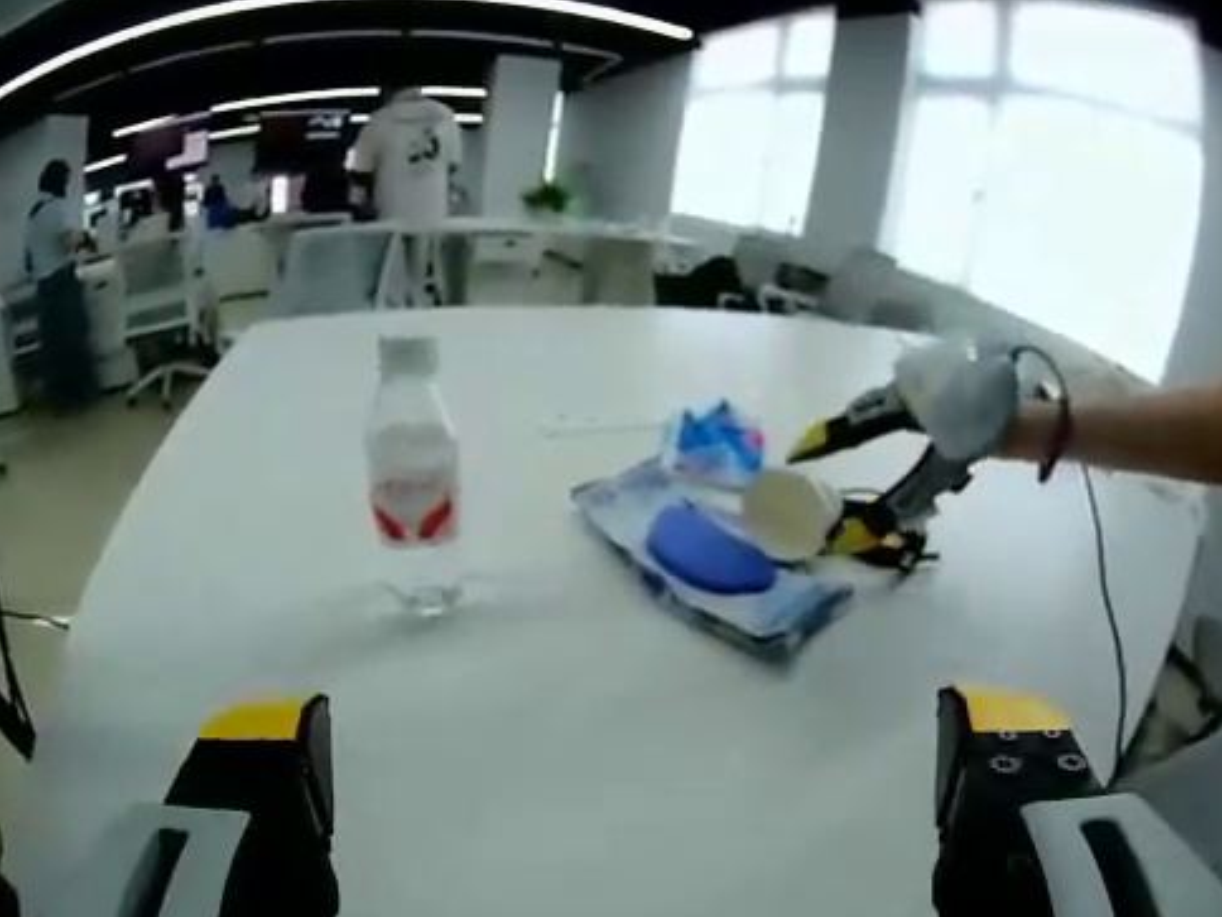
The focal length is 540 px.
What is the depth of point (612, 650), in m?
0.32
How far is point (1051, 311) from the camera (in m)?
1.68
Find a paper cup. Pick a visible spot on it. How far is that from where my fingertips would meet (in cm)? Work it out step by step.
Where the fingertips would meet: at (601, 677), depth ≈ 12.4 cm
Paper cup: at (791, 511), depth ≈ 39.9 cm
Forward = object depth - fingertip depth = 39.9 - 12.4 = 27.5 cm
Right of the fingertips ≈ 14.1 cm
Down from the fingertips ≈ -1.8 cm
Straight-line distance = √(forward² + right² + down²) = √(27.5² + 14.1² + (-1.8)²) = 31.0 cm
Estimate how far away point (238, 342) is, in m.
0.75
